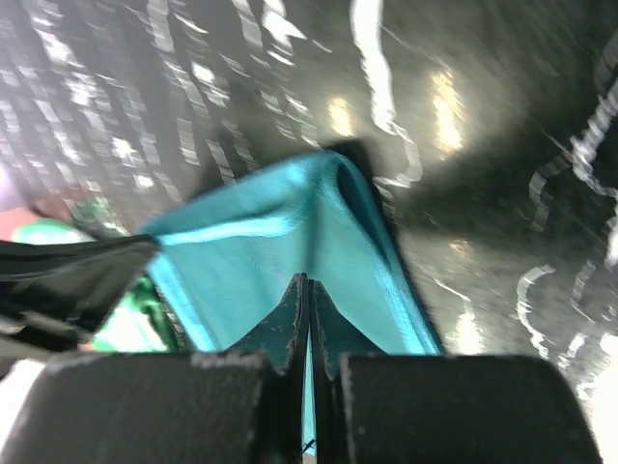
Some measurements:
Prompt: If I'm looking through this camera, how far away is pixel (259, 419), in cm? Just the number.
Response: 3.9

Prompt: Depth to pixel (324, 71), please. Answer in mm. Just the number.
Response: 133

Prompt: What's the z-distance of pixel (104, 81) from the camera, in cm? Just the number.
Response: 24.6

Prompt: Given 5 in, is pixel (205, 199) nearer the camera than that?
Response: No

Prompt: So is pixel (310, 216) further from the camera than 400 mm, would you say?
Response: No

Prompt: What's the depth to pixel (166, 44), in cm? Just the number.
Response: 18.4

